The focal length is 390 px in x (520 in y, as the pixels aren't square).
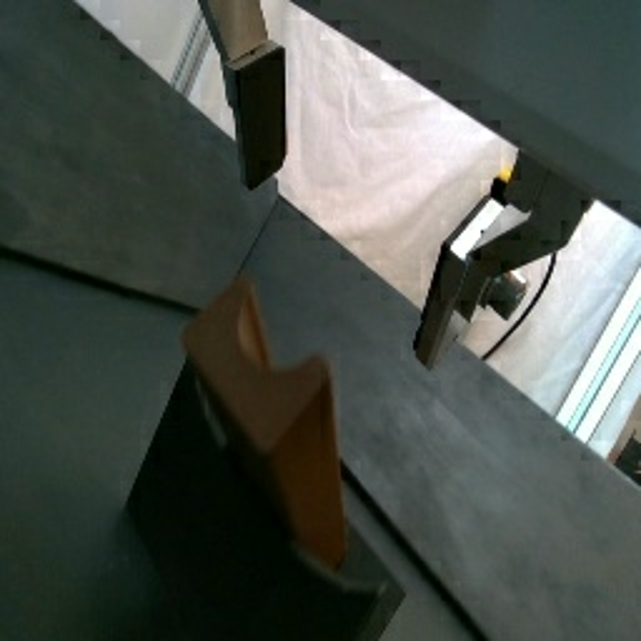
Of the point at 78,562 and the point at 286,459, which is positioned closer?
the point at 286,459

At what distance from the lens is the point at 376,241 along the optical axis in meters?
0.630

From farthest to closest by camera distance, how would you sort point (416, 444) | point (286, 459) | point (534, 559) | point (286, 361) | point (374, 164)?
point (374, 164), point (286, 361), point (416, 444), point (534, 559), point (286, 459)

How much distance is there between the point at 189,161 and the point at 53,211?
0.589 ft

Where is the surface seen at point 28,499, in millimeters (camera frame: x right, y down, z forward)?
(-126, 59, 172)

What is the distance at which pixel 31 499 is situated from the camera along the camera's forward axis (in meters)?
0.173

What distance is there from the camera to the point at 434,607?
12.22 inches

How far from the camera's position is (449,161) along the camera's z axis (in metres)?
0.604

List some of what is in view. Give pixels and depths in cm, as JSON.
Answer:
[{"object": "block", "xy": [261, 414], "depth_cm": 11.6}]

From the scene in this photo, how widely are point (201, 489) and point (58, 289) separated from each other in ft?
0.749

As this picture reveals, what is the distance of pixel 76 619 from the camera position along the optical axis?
0.149 m

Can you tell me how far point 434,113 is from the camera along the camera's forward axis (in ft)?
2.125

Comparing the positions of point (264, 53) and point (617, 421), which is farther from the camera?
point (617, 421)

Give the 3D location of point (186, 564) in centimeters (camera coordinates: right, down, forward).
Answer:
(-5.8, 8.3, 17.9)

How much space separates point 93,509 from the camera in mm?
189

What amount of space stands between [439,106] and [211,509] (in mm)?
632

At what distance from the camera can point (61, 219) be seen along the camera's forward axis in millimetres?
342

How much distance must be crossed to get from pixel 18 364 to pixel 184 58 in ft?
2.779
